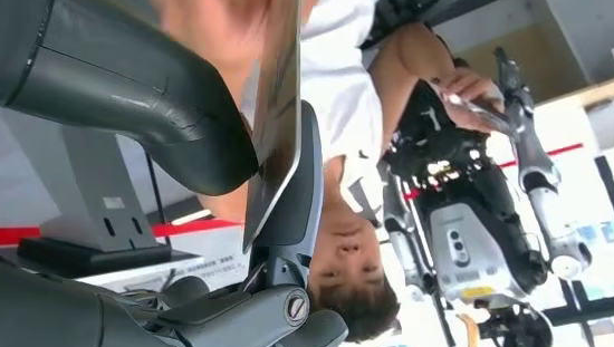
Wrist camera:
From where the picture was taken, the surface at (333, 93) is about 910 millimeters away.
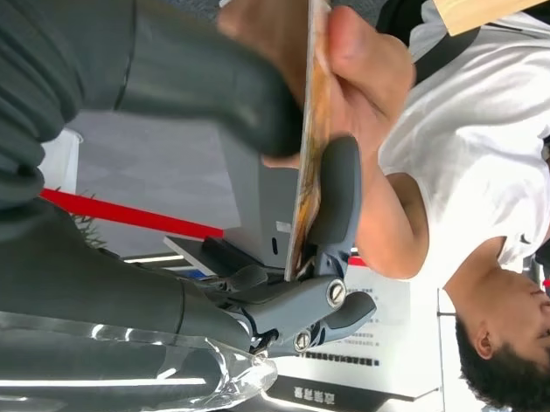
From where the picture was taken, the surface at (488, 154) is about 627 millimeters away.
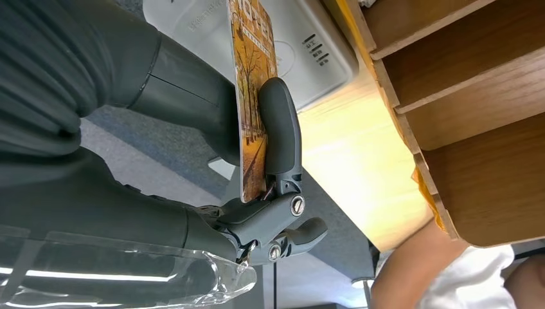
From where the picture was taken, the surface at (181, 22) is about 164 millimeters away.
